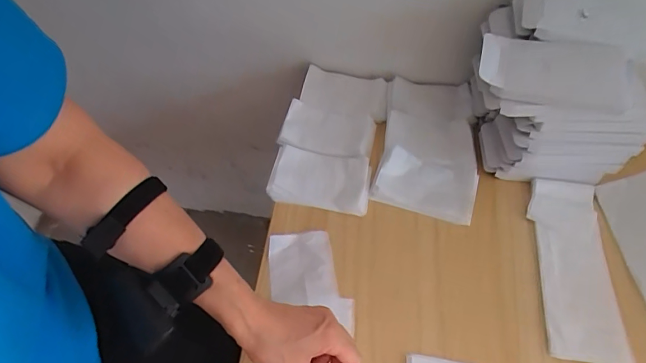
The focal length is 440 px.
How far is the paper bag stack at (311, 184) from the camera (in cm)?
59.1
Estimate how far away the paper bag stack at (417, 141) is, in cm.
62.8
